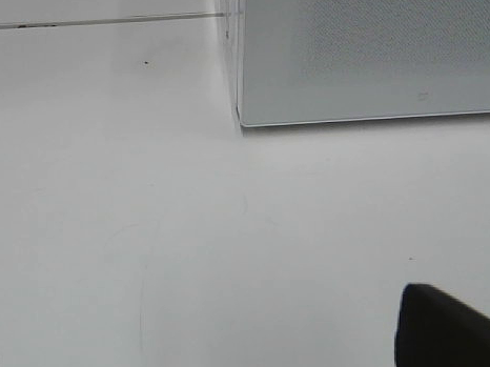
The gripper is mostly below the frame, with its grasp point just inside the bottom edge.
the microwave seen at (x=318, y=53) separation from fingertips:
40.3 cm
